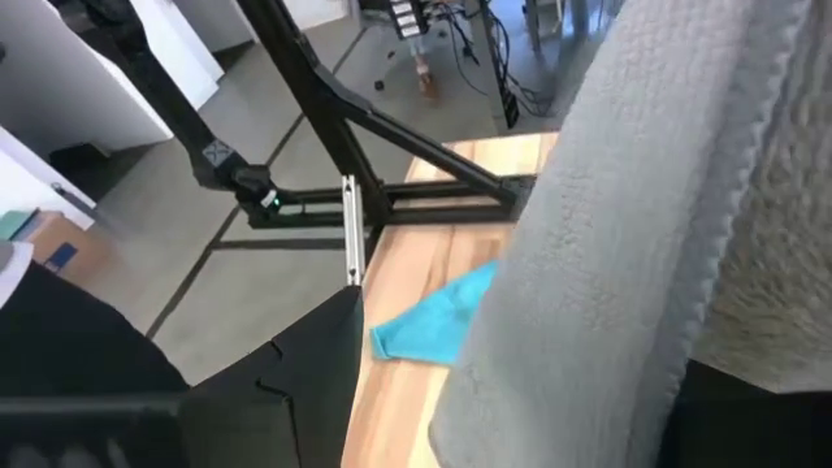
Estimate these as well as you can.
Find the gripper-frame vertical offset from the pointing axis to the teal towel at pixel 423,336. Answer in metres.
Down: 0.229 metres.

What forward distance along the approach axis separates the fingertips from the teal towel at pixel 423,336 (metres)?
About 0.321 metres.

